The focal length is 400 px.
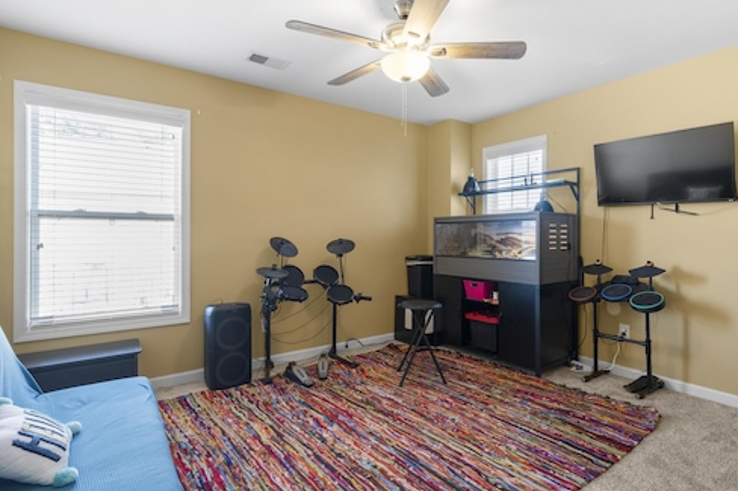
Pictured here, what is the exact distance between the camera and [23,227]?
9.61 ft

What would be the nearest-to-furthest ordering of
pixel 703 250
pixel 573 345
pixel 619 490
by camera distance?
pixel 619 490
pixel 703 250
pixel 573 345

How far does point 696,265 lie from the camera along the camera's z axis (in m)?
2.86

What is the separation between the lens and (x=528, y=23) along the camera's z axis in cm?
240

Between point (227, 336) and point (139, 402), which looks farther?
point (227, 336)

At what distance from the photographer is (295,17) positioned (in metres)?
2.46

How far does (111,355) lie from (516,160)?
394 cm

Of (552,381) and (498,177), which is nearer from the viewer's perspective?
(552,381)

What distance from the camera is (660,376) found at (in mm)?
3111

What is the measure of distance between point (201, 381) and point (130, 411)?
4.98 feet

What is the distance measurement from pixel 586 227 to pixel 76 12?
418cm

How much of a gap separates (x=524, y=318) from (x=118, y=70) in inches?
150

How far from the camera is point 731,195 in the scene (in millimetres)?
2572

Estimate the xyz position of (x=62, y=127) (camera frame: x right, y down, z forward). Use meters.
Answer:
(-2.17, -0.86, 3.03)

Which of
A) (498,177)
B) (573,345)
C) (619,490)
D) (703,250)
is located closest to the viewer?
(619,490)

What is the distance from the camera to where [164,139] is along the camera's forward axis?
3.38 m

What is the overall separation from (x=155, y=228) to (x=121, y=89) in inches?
42.9

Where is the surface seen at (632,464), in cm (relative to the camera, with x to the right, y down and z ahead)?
(141, 116, 212)

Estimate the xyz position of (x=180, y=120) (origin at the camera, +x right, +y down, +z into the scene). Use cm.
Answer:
(-153, -105, 340)

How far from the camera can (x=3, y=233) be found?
2882 mm

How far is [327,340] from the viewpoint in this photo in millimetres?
4254

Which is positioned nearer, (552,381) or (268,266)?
(552,381)

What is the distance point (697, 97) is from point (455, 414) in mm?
2933
